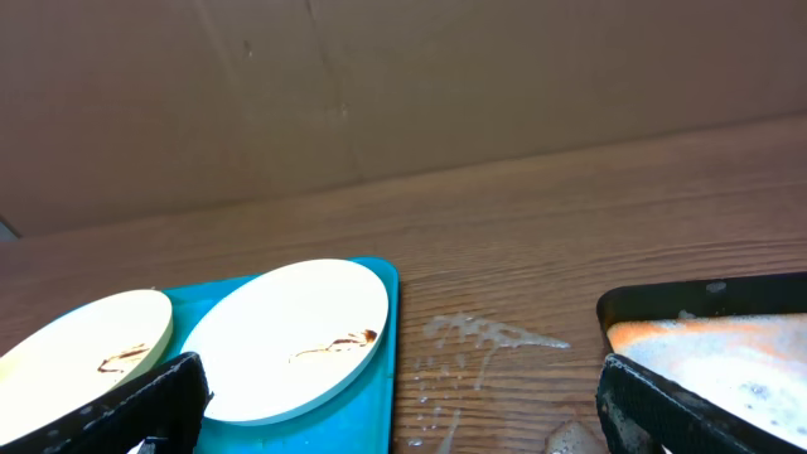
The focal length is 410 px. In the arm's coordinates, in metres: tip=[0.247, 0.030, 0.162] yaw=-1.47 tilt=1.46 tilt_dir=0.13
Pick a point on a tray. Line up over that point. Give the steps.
Tray: at (346, 426)
Going straight down, the gripper lands: below the picture
Error right in the picture: about -0.077 m
Error up in the picture: about 0.104 m
Picture right, in the arm's axes = (cos(yaw), sin(yaw)) = (cos(-1.47), sin(-1.47)) = (0.101, -0.995)
Picture up, in the arm's axes = (-sin(yaw), cos(yaw)) = (0.995, 0.101)
Move = error right * picture right + error up * picture up = -0.077 * (0.101, -0.995) + 0.104 * (0.995, 0.101) = (0.096, 0.087) m
Target = tip + move = (0.247, 0.030) + (0.096, 0.087) = (0.343, 0.117) m
Length of the move = sqrt(0.096^2 + 0.087^2) = 0.130 m
Lined up to begin with (within 0.02 m)? 0.130 >= 0.02, so no
